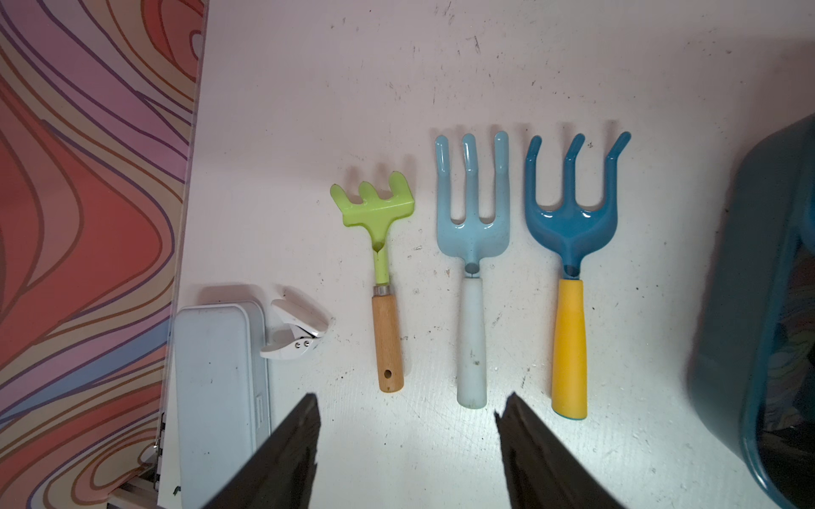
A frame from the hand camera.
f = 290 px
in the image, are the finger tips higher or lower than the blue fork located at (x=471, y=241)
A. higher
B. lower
B. lower
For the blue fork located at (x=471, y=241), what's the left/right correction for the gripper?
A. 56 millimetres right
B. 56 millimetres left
A. 56 millimetres right
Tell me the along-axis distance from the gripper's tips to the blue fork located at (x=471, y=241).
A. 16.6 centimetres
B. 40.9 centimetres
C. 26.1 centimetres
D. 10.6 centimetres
A. 16.6 centimetres
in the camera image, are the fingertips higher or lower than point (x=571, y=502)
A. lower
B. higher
B. higher
